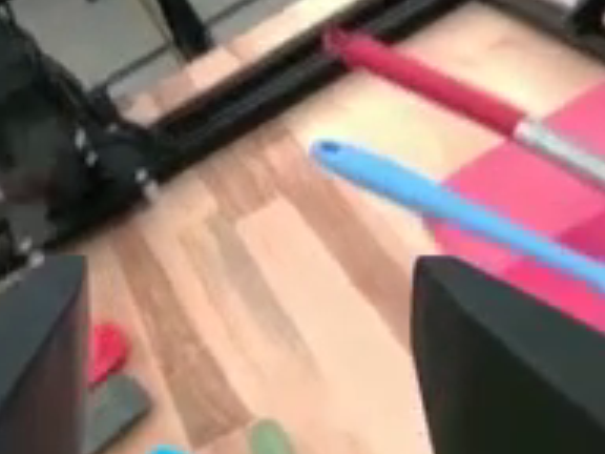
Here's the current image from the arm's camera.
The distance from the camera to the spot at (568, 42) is 0.75m.
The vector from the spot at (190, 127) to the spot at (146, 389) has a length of 0.29m.
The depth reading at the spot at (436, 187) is 0.56m.
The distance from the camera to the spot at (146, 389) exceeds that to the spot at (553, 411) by 0.56m.
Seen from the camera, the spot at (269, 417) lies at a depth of 0.59m.
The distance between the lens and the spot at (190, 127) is 0.86m.
